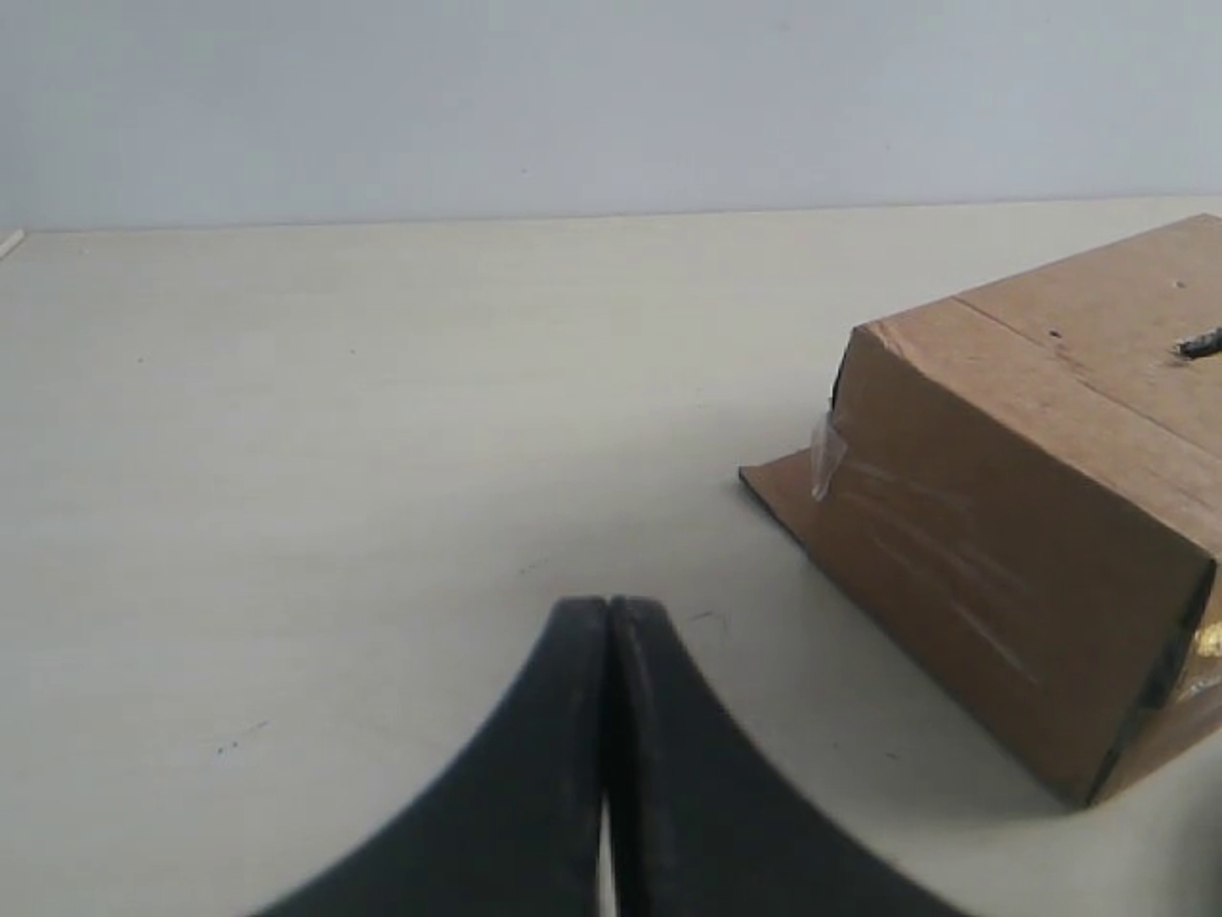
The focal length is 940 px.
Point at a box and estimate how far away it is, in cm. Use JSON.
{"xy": [1032, 497], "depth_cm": 26.6}
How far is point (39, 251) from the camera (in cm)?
59.7
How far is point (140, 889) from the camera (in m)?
0.262
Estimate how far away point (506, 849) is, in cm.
6.5
